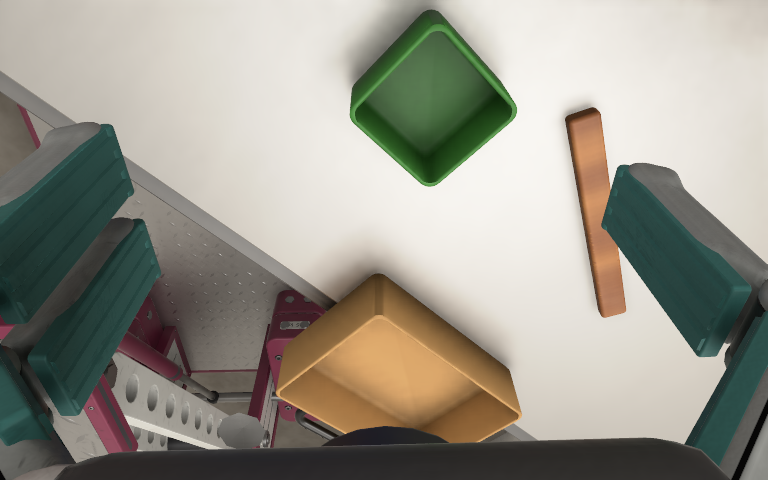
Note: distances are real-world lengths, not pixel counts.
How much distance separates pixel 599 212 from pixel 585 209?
0.010 metres

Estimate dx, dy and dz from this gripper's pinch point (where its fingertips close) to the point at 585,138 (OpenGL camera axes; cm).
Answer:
(12.9, 5.3, -18.9)

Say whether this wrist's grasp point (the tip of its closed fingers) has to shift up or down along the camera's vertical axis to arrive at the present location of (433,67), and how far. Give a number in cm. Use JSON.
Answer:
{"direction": "up", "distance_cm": 9.2}

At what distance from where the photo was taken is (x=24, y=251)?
3.52 inches

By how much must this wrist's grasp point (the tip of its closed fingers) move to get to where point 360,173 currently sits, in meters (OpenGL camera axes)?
(-0.014, 0.034, -0.214)

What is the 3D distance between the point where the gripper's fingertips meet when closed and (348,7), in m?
0.195

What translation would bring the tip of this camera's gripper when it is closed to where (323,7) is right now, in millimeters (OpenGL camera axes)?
(-32, 119, -153)

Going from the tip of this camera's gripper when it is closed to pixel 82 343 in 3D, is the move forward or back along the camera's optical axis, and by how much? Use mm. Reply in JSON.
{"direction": "back", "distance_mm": 26}

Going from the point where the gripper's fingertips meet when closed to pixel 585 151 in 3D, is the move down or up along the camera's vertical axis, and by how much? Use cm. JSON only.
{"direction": "up", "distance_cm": 4.6}

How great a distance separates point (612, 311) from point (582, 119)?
17.2 centimetres

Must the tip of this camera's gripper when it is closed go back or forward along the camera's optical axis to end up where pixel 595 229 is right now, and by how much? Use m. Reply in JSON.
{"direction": "forward", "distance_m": 0.230}

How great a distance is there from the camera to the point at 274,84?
310 millimetres

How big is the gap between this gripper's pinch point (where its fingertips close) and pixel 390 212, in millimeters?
232

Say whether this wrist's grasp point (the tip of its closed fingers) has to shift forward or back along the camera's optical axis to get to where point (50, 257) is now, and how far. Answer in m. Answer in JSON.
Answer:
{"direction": "back", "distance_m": 0.036}

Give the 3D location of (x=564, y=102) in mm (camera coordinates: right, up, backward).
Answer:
(113, 86, -320)

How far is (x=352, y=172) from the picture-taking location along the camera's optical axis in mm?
345

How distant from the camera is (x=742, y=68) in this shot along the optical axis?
1.018ft

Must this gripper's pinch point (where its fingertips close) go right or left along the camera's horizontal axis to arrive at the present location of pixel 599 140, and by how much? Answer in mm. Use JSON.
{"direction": "right", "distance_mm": 138}

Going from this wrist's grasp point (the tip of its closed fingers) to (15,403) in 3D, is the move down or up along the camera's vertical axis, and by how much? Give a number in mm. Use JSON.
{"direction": "down", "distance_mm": 28}
